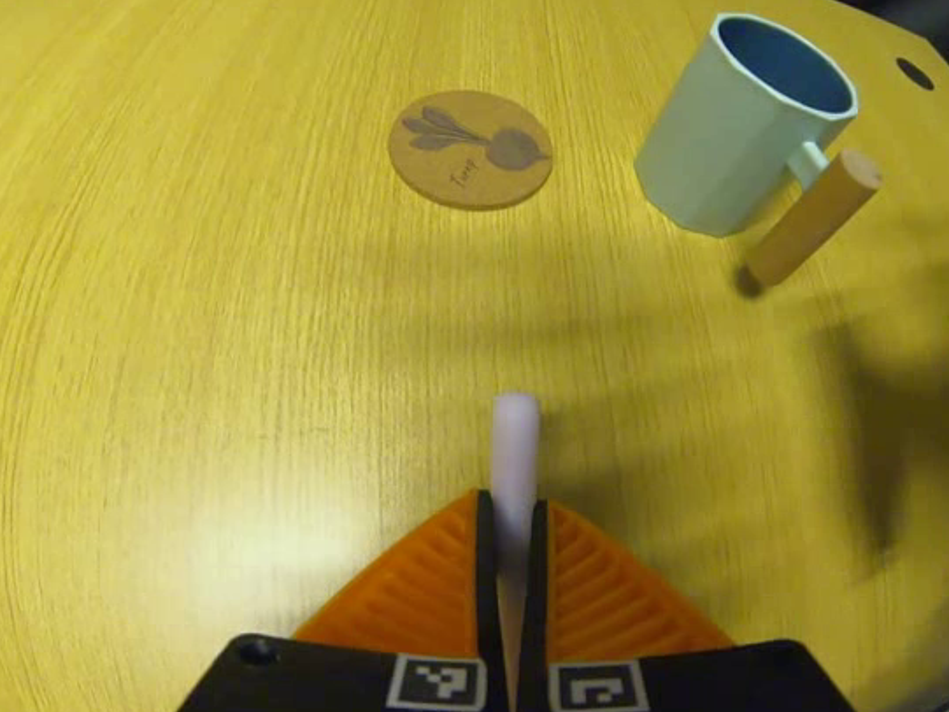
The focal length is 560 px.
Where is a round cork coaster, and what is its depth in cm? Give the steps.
Position in the image: (470, 144)
Opposite edges: (390, 150), (549, 150)
Apparent size = 549 - 390 = 159 px
Physical size ≈ 8.0 cm
Depth = focal length * physical size / apparent size = 560 * 8.0 / 159 = 28.2 cm
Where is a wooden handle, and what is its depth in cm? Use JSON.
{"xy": [844, 183], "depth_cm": 17.5}
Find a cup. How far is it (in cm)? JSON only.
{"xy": [758, 109], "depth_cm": 20.0}
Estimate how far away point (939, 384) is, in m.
0.26
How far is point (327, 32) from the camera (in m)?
0.30
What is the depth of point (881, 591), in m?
0.19
